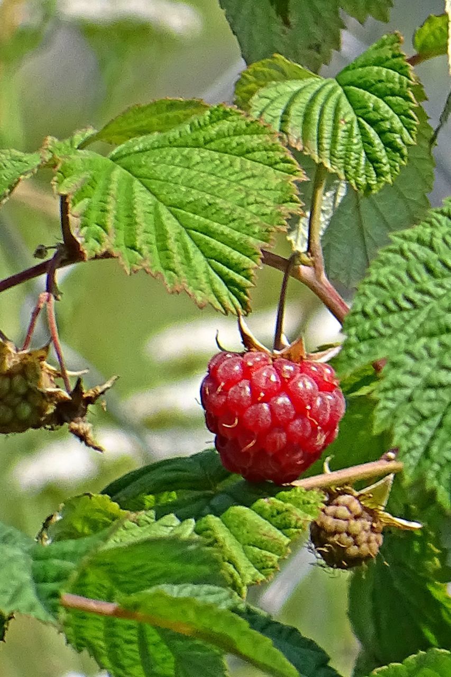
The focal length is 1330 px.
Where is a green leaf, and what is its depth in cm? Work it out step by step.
Pixel: (185, 203)
Edges: (72, 207), (297, 201)
Span in the image = sqrt((297 - 72)^2 + (207 - 201)^2) = 225 px
True span ≈ 3.0 cm
Depth = focal length * true span / span in the image = 1330 * 3.0 / 225 = 17.7 cm
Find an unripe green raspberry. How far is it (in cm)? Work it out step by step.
Pixel: (347, 532)
Edges: (341, 493), (351, 567)
Span in the image = sqrt((351 - 341)^2 + (567 - 493)^2) = 75 px
True span ≈ 1.0 cm
Depth = focal length * true span / span in the image = 1330 * 1.0 / 75 = 17.7 cm
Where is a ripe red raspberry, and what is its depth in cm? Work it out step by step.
Pixel: (270, 413)
Edges: (200, 391), (336, 433)
Span in the image = sqrt((336 - 200)^2 + (433 - 391)^2) = 142 px
True span ≈ 1.9 cm
Depth = focal length * true span / span in the image = 1330 * 1.9 / 142 = 17.8 cm
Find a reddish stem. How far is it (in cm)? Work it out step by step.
Pixel: (57, 340)
Edges: (47, 294), (67, 392)
Span in the image = sqrt((67 - 47)^2 + (392 - 294)^2) = 100 px
True span ≈ 1.4 cm
Depth = focal length * true span / span in the image = 1330 * 1.4 / 100 = 18.6 cm
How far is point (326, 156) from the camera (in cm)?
18.7
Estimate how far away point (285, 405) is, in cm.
17.7
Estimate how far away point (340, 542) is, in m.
0.182
